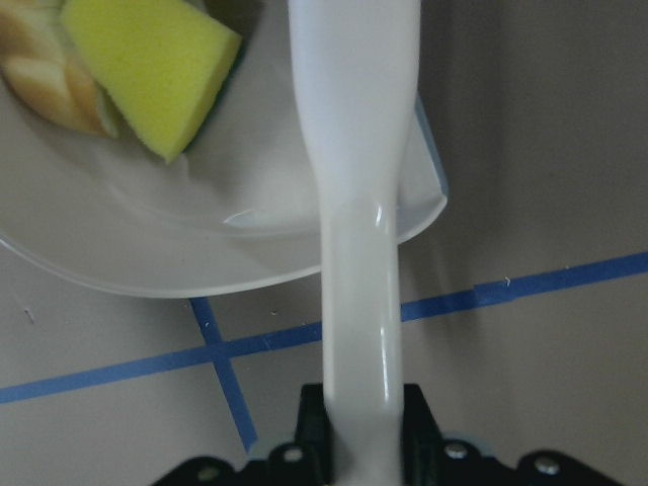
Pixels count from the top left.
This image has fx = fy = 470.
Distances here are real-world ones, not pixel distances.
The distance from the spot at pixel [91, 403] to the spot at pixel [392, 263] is 8.9in.
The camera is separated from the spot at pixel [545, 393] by 9.2in.
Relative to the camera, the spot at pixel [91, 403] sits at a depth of 10.8in.
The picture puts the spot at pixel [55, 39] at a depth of 7.5in.
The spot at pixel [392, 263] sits 5.5in from the camera.
